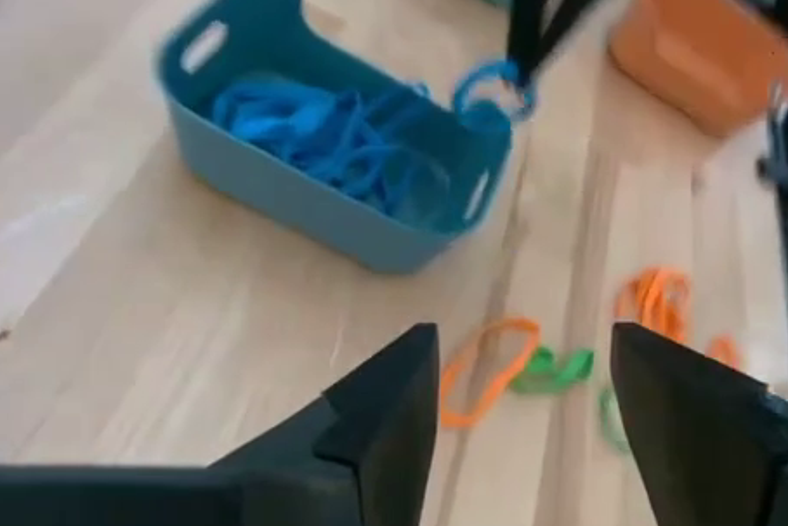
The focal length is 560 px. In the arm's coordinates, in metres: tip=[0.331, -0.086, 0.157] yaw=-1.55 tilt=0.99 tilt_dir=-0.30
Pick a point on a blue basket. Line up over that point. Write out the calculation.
Blue basket: pixel (250, 30)
Where the gripper would land: (332, 494)
Gap right in the image ≈ -0.080 m
Gap up in the image ≈ 0.209 m
Image right, in the arm's axes = (cos(yaw), sin(yaw)) = (cos(-1.55), sin(-1.55)) = (0.021, -1.000)
Image up, in the arm's axes = (-sin(yaw), cos(yaw)) = (1.000, 0.021)
Move = gap right × image right + gap up × image up = -0.080 × (0.021, -1.000) + 0.209 × (1.000, 0.021) = (0.207, 0.084) m
New position = tip + move = (0.331, -0.086) + (0.207, 0.084) = (0.538, -0.002) m
Length of the move = √(0.207² + 0.084²) = 0.223 m
Lined up before moving (within 0.02 m)? 0.223 ≥ 0.02, so no
